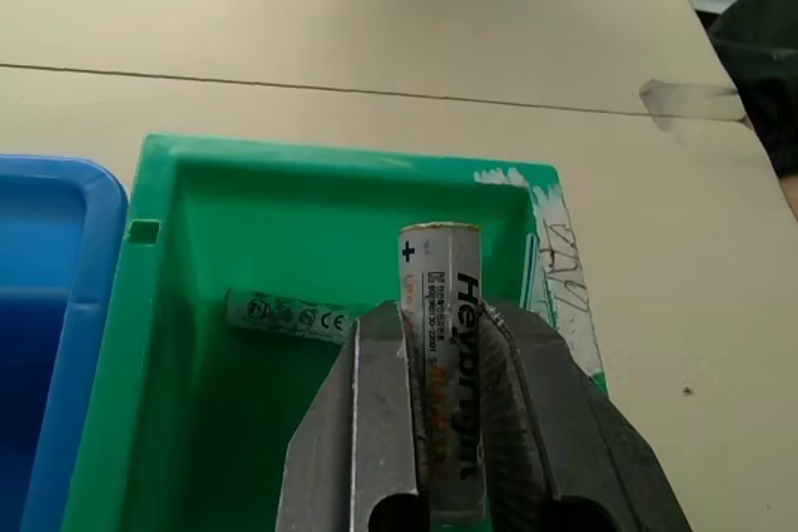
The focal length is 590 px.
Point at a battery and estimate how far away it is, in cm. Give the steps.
Location: (440, 253)
Edges: (439, 223), (447, 523)
Size in the image = sqrt((447 - 439)^2 + (523 - 223)^2) = 300 px
Physical size: about 4.7 cm
Depth = focal length * physical size / size in the image = 590 * 4.7 / 300 = 9.2 cm
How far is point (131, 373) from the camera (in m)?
0.133
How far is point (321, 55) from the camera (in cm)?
30.5
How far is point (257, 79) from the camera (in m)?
0.289
